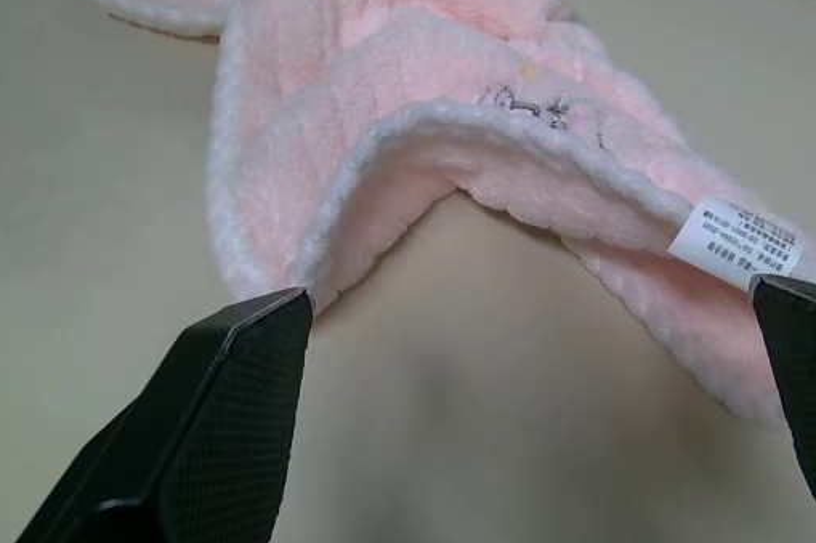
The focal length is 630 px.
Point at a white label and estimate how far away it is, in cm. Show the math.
Position in the image: (736, 237)
Edge pixels: (686, 220), (791, 272)
Span in pixels = sqrt((791 - 686)^2 + (272 - 220)^2) = 117 px
Actual span: about 2.5 cm
Distance from the camera = focal length * actual span / span in pixels = 630 * 2.5 / 117 = 13.5 cm
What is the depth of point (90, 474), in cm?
5.8
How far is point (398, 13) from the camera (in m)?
0.23
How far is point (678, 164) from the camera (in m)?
0.18
